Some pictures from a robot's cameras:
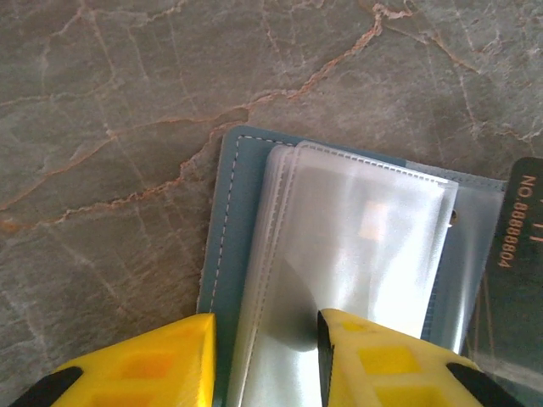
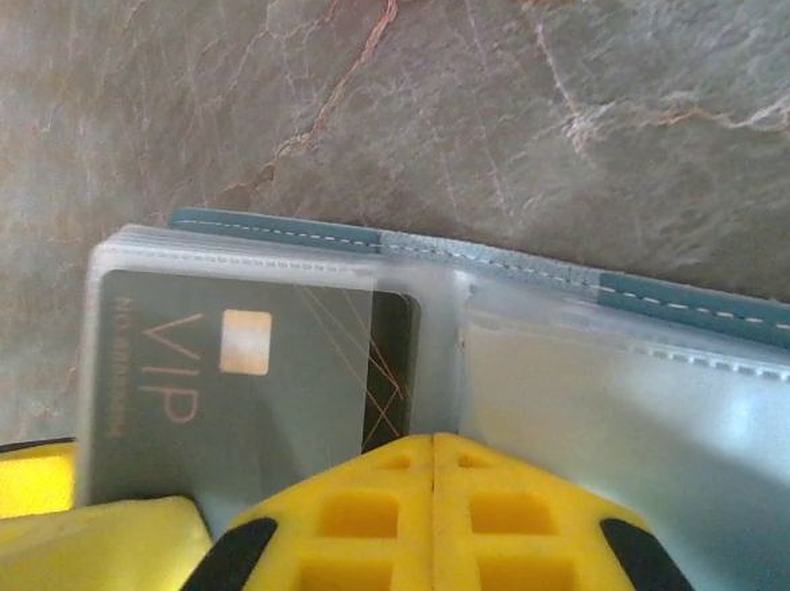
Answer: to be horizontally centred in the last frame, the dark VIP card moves right.
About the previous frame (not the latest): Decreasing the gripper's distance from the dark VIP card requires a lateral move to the right.
